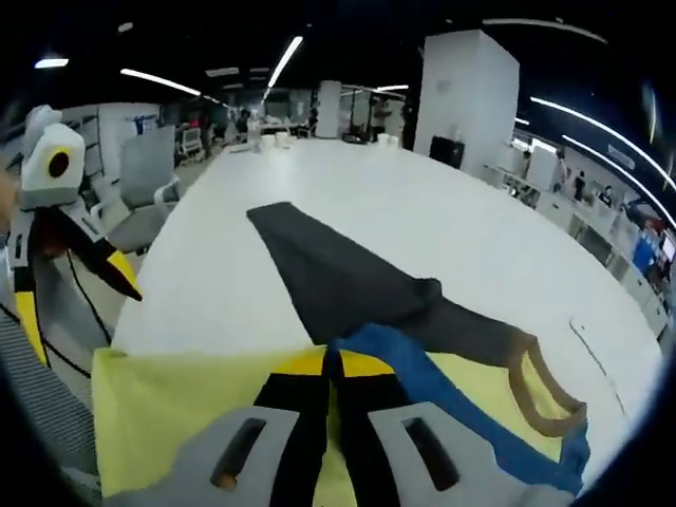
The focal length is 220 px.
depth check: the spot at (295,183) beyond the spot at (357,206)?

yes

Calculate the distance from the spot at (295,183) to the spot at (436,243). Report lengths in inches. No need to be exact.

14

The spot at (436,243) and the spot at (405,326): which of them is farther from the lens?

spot at (436,243)

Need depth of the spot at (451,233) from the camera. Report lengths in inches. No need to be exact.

14

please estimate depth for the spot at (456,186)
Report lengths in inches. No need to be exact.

26

